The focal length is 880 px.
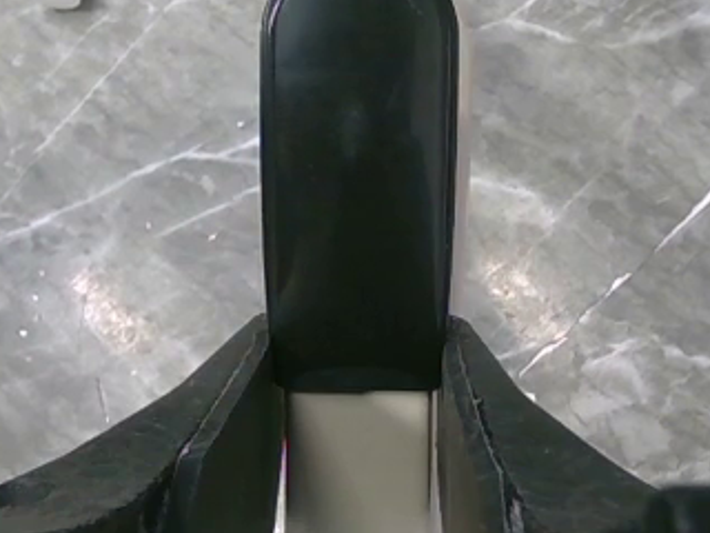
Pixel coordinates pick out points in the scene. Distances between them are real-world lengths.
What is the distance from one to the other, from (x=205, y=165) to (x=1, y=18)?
0.132 metres

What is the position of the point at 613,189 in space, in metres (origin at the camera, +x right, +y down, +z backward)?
(0.101, -0.030, -0.336)

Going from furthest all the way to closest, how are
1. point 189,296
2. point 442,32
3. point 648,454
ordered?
point 189,296 > point 648,454 > point 442,32

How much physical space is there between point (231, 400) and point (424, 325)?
3.3cm

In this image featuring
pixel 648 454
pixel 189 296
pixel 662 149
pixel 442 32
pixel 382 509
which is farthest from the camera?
pixel 189 296

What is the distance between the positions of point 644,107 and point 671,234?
0.173 feet

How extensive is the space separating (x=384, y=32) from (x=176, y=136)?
0.280 meters

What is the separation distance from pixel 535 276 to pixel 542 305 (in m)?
0.012

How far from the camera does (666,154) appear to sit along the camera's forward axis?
0.335 metres

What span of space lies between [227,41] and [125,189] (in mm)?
79

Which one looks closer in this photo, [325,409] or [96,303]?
[325,409]

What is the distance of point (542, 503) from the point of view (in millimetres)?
74

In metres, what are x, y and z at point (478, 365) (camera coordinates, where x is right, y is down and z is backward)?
(0.017, 0.013, -0.118)

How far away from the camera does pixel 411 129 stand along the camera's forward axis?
0.115 meters

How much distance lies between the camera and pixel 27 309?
0.375 meters

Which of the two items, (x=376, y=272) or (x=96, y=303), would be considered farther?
(x=96, y=303)

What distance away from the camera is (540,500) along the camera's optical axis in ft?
0.244

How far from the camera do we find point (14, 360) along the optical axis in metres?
0.371

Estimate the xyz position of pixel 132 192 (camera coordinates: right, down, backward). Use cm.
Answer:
(-9.5, -3.2, -37.7)

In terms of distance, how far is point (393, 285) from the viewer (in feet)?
0.405

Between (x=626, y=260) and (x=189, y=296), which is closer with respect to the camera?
(x=626, y=260)

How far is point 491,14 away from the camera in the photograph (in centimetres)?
36.2

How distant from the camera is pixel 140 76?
0.389 meters
